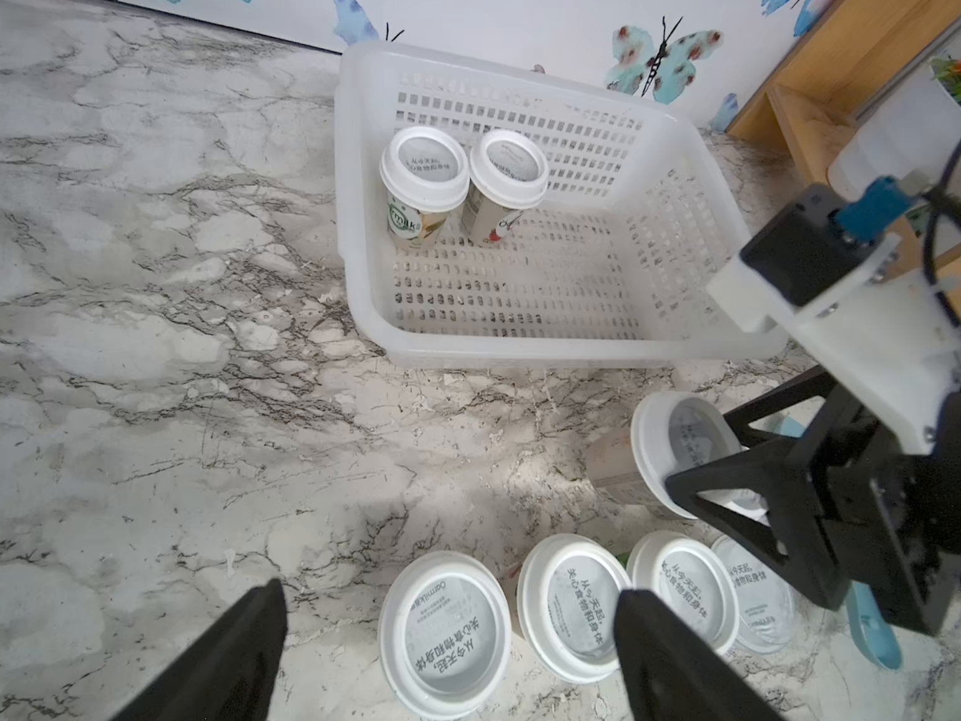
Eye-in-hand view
To pick up the yogurt jar at pixel (424, 161), how wide is it across?
Options: 3 cm | 6 cm | 13 cm | 2 cm
-> 6 cm
What's the camera's distance to the yogurt jar at pixel (424, 161)?
Options: 99 cm | 58 cm | 34 cm
-> 34 cm
What's the depth to the white basket?
Options: 43 cm | 65 cm | 29 cm | 97 cm
-> 43 cm
